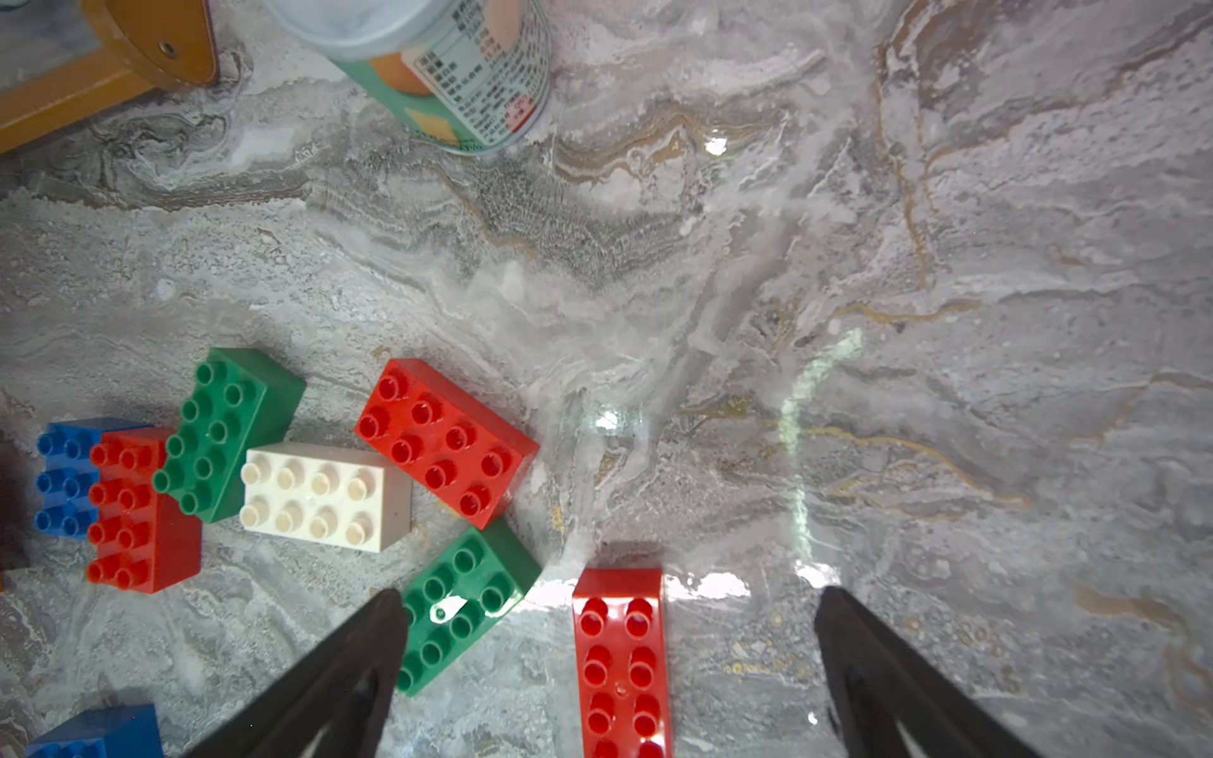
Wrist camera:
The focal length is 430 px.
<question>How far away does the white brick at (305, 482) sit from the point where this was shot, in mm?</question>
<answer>171 millimeters.</answer>
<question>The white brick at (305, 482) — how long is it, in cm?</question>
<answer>6.7 centimeters.</answer>
